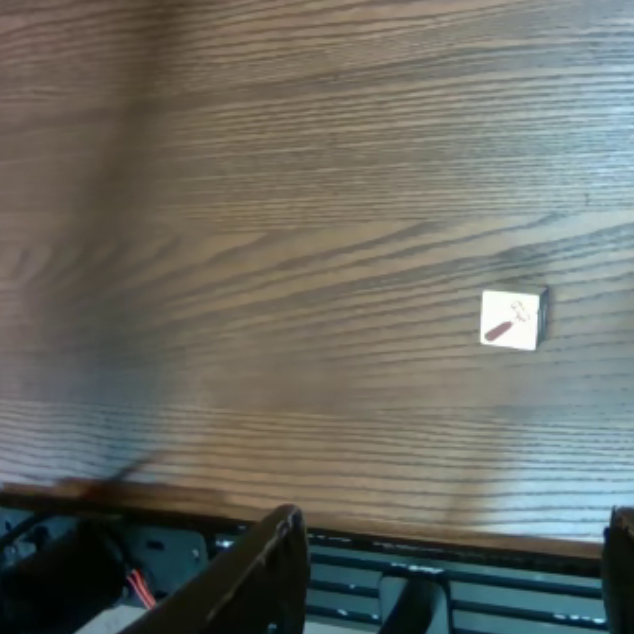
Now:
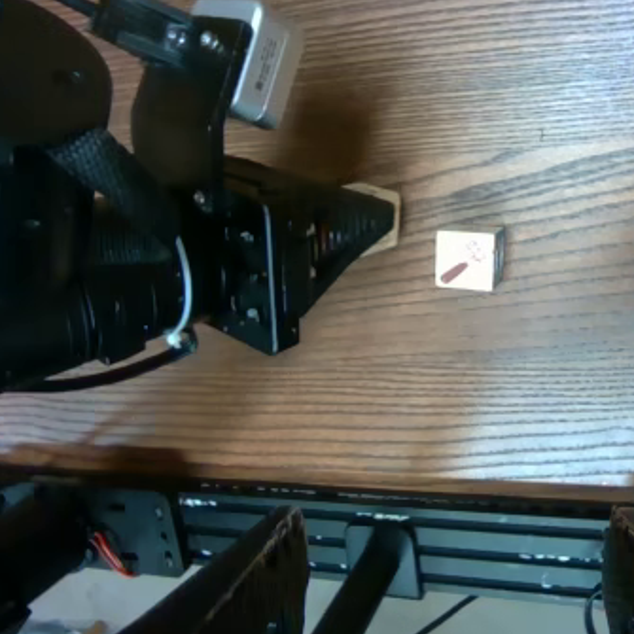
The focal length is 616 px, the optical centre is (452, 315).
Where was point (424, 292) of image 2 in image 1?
[467, 347]
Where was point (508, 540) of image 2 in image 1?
[542, 598]
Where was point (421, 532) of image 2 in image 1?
[455, 586]
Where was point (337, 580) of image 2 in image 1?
[371, 631]
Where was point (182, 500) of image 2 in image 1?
[219, 542]
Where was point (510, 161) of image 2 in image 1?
[554, 224]
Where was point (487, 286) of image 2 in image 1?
[530, 345]
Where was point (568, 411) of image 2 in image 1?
[606, 470]
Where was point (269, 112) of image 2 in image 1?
moved
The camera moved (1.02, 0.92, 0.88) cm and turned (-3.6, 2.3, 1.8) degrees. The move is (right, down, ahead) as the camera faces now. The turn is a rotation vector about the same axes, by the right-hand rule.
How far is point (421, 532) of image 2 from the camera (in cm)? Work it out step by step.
In image 1: (455, 586)
Lens distortion: small
Without the rotation = (455, 586) rotated by (3.6, -2.3, -1.8) degrees = (438, 541)
Disparity in x = 438 − 421 = 17 px
Pixels from centre = 438 − 452 = -14 px
Depth = (focal length × move right − pixels from centre × move ahead) ÷ disparity = (616 × 1.02 − (-14) × 0.88) ÷ 17 = (628.32 − (-12.32)) ÷ 17 = 640.64 ÷ 17 = 37.7 cm
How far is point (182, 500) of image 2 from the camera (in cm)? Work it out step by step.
In image 1: (219, 542)
Lens distortion: small
Without the rotation = (219, 542) rotated by (3.6, -2.3, -1.8) degrees = (202, 510)
Disparity in x = 202 − 182 = 20 px
Pixels from centre = 202 − 452 = -250 px
Depth = (focal length × move right − pixels from centre × move ahead) ÷ disparity = (616 × 1.02 − (-250) × 0.88) ÷ 20 = (628.32 − (-220)) ÷ 20 = 848.32 ÷ 20 = 42.4 cm
